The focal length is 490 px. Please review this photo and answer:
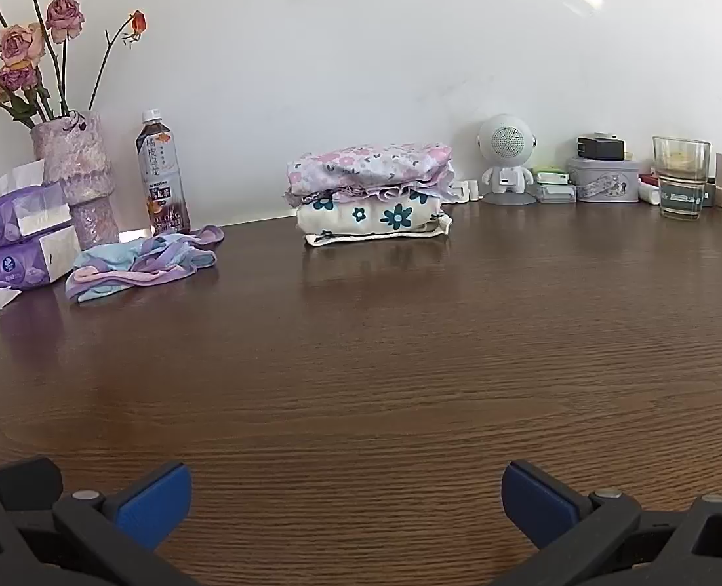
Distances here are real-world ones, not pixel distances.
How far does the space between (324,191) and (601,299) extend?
1.049ft

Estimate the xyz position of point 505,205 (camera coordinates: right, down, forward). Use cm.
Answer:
(20.7, -12.9, 67.9)

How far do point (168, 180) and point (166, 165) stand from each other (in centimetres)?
2.5

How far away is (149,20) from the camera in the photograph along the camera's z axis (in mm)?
676

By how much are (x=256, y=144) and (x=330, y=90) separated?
14.6 cm

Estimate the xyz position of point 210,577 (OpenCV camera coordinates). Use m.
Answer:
(-0.051, 0.096, 0.141)

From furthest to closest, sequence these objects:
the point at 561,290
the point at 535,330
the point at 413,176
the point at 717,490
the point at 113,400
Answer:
the point at 413,176 > the point at 561,290 > the point at 535,330 > the point at 113,400 > the point at 717,490

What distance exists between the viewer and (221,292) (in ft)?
1.439

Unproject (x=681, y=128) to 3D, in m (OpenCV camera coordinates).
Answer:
(0.553, -0.302, 0.684)

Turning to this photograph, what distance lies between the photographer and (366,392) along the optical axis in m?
0.247

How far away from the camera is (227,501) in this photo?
7.04 inches

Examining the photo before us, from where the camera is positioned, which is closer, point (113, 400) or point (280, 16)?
point (113, 400)

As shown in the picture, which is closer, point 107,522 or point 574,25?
point 107,522

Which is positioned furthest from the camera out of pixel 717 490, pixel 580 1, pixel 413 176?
pixel 580 1

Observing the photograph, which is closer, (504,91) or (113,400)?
(113,400)

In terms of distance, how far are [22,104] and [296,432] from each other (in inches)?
29.63

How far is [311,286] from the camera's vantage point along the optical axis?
0.419m

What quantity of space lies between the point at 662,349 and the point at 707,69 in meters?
0.729

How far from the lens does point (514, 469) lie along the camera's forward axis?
0.118 m

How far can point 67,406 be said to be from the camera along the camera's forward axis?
10.42 inches

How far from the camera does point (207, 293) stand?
0.444m

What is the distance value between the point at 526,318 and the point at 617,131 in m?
0.581

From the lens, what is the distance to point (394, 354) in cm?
28.3
